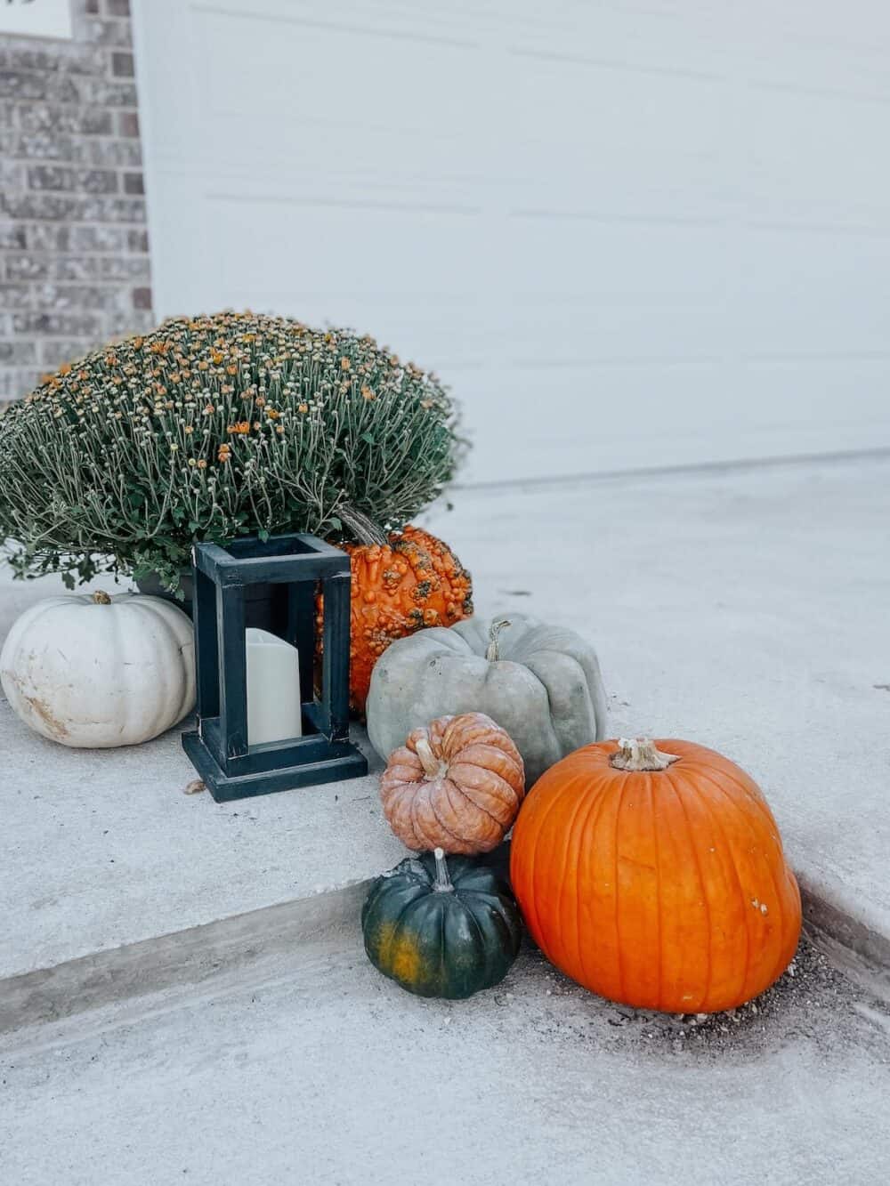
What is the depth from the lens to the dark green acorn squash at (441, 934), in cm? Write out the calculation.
Edges: (360, 925), (522, 925)
True size across the view ≈ 24.5 cm
Size in pixels = 522 - 360 = 162 px
Focal length ≈ 1030 px
Distance from the camera = focal length · true size / size in pixels = 1030 · 24.5 / 162 = 155.8 cm
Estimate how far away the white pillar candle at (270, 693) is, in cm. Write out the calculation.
Edges: (267, 631), (270, 743)
True size across the view ≈ 22.6 cm
Size in pixels = √((270 - 267)² + (743 - 631)²) = 112 px
Distance from the camera = focal length · true size / size in pixels = 1030 · 22.6 / 112 = 207.8 cm
